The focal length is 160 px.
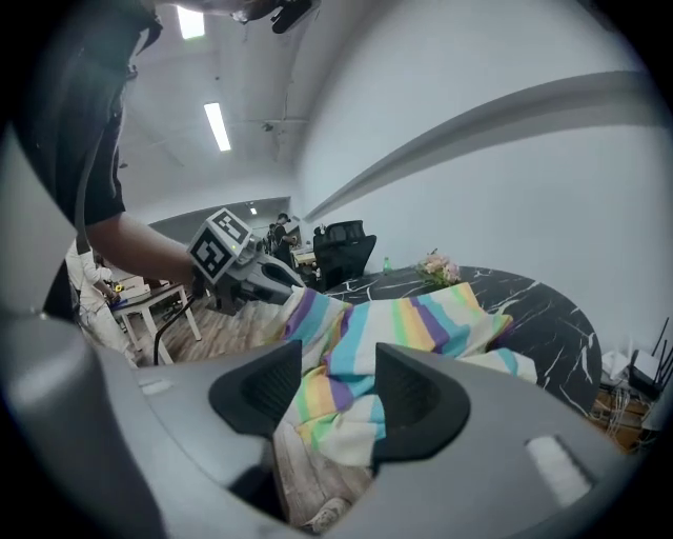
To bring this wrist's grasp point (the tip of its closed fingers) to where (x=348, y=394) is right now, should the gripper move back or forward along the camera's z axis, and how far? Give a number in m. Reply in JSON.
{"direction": "forward", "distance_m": 0.049}

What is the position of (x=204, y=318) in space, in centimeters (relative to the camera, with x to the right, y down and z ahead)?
(-228.4, 90.9, 210.8)

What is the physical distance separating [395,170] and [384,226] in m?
0.521

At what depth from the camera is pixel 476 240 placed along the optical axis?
74.6 centimetres

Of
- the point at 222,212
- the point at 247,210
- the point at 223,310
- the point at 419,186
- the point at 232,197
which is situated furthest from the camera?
the point at 247,210

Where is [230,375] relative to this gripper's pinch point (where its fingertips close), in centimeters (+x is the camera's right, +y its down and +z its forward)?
(-3.4, -1.2, -6.2)

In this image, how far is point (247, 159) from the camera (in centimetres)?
308.6

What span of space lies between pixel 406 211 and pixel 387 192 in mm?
284

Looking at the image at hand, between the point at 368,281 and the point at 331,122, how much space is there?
206.6cm

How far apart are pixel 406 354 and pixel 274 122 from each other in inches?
130.74

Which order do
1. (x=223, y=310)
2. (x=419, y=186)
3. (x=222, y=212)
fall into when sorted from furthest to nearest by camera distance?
(x=419, y=186) > (x=223, y=310) > (x=222, y=212)

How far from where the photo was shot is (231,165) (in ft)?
9.751

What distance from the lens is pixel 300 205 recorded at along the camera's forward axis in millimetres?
3656

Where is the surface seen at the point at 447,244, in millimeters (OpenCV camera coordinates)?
(705, -129, 929)

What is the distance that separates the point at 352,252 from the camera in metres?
1.228

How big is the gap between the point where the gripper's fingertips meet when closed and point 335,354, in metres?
0.141

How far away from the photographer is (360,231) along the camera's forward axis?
121.0 centimetres

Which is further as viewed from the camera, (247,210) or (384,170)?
(247,210)

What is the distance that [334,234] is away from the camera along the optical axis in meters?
1.149

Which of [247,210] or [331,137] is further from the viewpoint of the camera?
[247,210]

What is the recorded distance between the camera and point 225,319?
205.6cm

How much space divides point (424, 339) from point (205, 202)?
450.6cm

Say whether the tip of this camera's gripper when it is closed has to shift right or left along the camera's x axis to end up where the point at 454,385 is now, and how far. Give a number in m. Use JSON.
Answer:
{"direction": "right", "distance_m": 0.047}

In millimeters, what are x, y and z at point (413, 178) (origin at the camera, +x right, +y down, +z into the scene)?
(550, -645, 1046)

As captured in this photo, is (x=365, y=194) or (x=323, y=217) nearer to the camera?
(x=365, y=194)

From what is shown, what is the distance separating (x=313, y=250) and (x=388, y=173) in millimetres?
941

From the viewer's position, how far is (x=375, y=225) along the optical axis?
1.584 meters
